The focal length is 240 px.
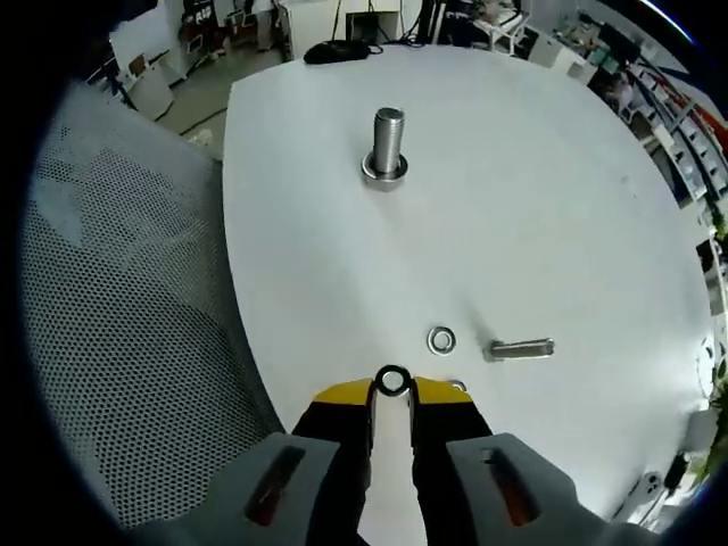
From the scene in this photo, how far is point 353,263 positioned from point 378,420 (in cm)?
10.8

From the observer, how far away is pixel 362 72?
0.26 meters

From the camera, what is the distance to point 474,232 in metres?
0.18

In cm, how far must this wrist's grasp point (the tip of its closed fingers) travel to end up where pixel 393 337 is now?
2.8

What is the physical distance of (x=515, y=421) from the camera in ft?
0.44

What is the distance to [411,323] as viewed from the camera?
155mm

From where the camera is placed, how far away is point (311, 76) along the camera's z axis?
25.7cm

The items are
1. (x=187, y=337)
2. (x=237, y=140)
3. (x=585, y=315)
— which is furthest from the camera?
(x=237, y=140)

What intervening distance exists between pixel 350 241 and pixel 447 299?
0.08 metres

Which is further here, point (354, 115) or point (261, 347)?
point (354, 115)

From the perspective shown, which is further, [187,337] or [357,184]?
[357,184]

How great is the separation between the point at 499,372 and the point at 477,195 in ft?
0.48

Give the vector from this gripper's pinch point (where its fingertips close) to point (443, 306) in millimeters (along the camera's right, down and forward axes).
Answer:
(30, -32, 33)

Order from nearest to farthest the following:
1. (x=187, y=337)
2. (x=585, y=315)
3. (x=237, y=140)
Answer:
(x=187, y=337)
(x=585, y=315)
(x=237, y=140)

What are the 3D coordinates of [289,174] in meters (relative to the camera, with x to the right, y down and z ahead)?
(-0.083, -0.088, 0.190)

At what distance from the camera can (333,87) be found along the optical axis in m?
0.24

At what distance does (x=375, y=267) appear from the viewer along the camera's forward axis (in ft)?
0.55

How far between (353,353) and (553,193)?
0.26 m

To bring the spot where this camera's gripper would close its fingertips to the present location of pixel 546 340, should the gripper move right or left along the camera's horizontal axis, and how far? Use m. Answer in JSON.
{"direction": "right", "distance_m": 0.070}

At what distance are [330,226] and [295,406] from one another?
131mm

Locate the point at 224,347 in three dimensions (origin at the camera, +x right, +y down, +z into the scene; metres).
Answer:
(-0.126, 0.059, 0.155)

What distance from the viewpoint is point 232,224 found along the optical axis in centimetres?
17.2

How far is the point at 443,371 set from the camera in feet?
0.48

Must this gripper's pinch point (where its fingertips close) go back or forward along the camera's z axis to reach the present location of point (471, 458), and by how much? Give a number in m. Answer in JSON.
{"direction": "back", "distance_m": 0.080}

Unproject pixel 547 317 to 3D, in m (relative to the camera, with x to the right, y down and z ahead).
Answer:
(0.135, 0.037, 0.161)

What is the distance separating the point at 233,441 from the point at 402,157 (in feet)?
0.85
